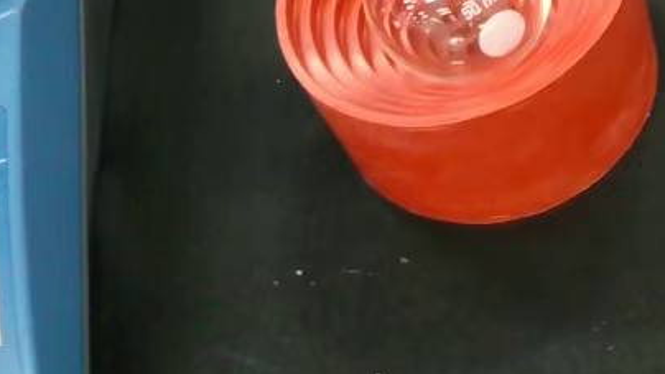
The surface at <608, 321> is zero millimetres above the tabletop.
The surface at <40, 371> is thirty-three millimetres above the tabletop.
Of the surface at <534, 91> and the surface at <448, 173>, the surface at <448, 173> is lower.
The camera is two hundred thirty-one millimetres above the tabletop.
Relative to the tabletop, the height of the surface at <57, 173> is thirty-eight millimetres.
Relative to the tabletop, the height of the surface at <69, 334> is twenty-six millimetres.
